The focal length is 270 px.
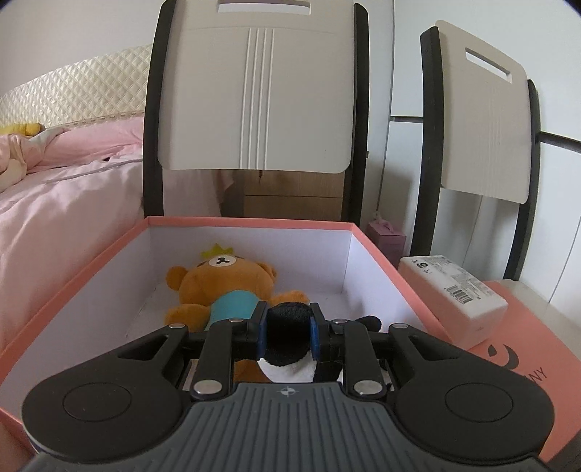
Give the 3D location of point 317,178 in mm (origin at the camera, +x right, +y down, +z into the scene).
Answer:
(97, -213, 865)

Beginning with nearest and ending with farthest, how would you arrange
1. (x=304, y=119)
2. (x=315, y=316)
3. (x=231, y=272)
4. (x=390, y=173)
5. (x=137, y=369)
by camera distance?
(x=137, y=369) → (x=315, y=316) → (x=231, y=272) → (x=304, y=119) → (x=390, y=173)

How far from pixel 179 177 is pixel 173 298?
29.0 centimetres

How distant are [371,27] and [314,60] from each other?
1.096 meters

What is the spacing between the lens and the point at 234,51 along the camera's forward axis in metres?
0.327

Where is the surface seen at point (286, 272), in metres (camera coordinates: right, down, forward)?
(-0.001, 0.042, 0.397)

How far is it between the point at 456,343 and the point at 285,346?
0.688 feet

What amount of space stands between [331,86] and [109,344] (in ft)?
1.476

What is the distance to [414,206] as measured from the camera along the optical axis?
3.413ft

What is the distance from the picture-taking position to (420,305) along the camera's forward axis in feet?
0.652

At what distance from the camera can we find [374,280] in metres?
0.295

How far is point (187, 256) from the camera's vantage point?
38.0 cm

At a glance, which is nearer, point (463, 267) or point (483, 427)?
point (483, 427)

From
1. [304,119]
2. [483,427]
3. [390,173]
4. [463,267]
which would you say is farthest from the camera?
[390,173]

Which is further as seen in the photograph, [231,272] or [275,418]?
[231,272]

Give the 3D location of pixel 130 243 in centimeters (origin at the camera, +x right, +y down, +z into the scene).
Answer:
(-19.8, -0.1, 30.3)

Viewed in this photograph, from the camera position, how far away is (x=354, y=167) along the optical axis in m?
0.394

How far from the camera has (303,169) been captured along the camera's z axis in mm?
394

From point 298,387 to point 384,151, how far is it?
139.8 centimetres

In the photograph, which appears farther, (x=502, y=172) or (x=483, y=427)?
(x=502, y=172)

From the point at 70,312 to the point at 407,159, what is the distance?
4.050 feet

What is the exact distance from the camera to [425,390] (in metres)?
0.054

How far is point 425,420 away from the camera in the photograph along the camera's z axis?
0.044 metres
